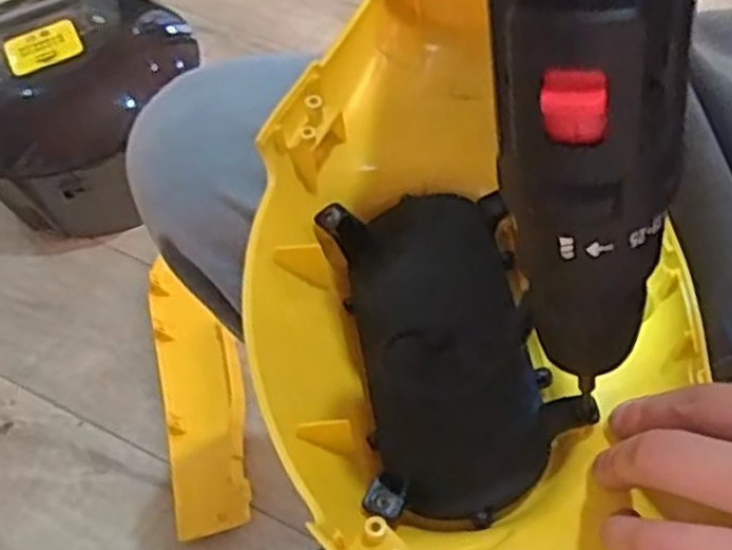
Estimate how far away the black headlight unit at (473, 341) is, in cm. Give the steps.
Edges: (429, 194), (486, 528)
Physical span ≈ 14.4 cm
Apparent span = √((486 - 429)² + (528 - 194)²) = 339 px
Focal length ≈ 820 px
Distance from the camera = focal length · physical span / apparent span = 820 · 14.4 / 339 = 34.8 cm
